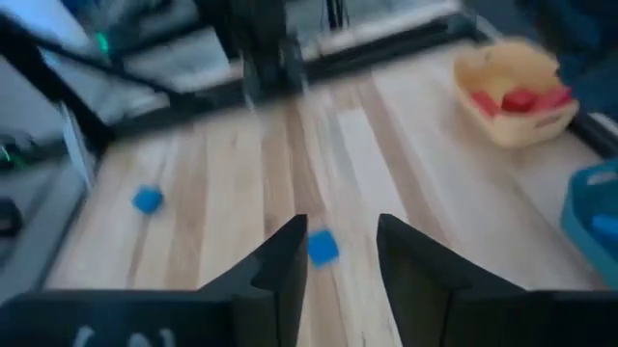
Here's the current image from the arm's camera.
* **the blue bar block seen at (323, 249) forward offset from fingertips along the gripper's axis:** 21.1cm
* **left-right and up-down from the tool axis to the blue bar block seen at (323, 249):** 0.1cm left / 14.9cm down
